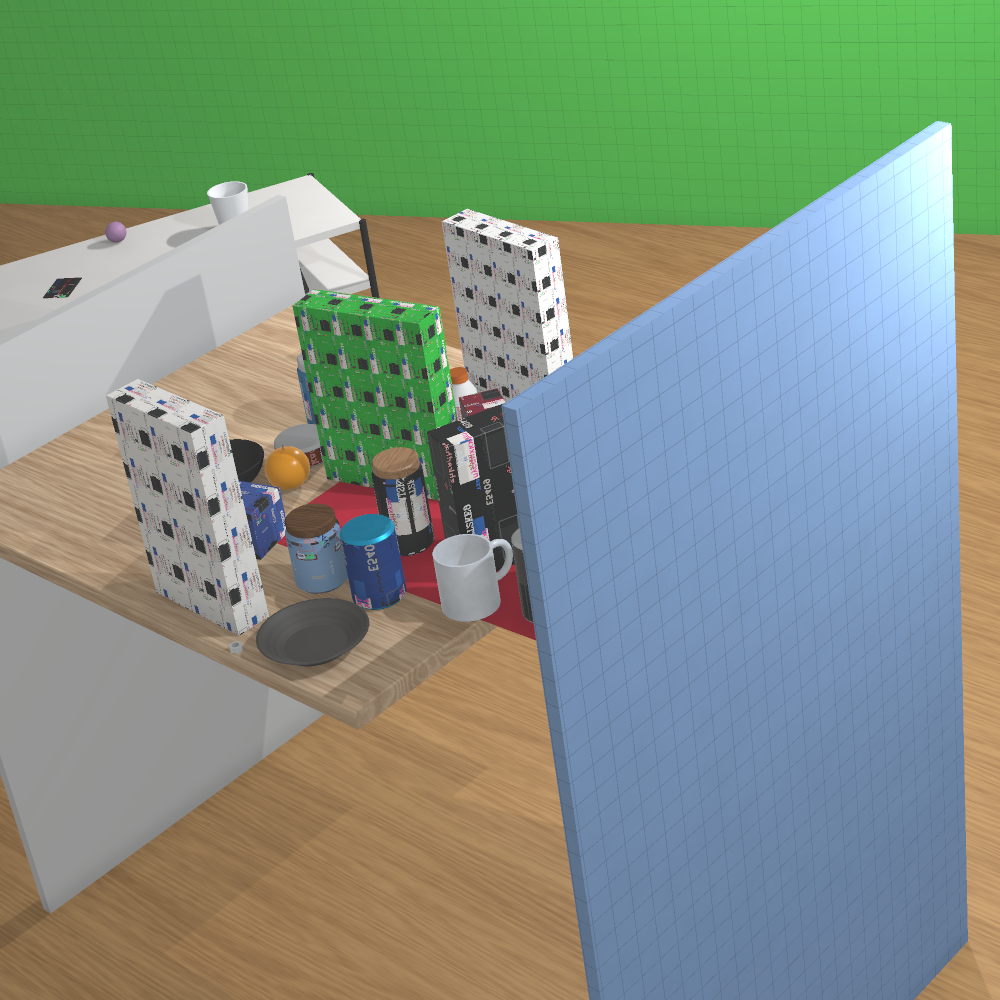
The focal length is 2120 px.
Q: More than 1 meter between the camera and the box at pixel [374, 379]?
A: yes
Q: Depth order question: does the jar at pixel [403, 498] come after the spot at pixel [985, 476] going away from the camera?
A: no
Q: what is distance between the plate at pixel [312, 631] and the jar at pixel [403, 498]
(in m) Number only.
A: 0.23
Q: what is distance of the plate at pixel [312, 631] to the camera
(in m) Number only.
A: 2.80
Q: Please determine how far apart the spot at pixel [453, 315] and the box at pixel [374, 379] are. (in m) Number only.
A: 2.44
Q: What distance separates the spot at pixel [250, 498] from the camera? (in m) Number only.
A: 2.98
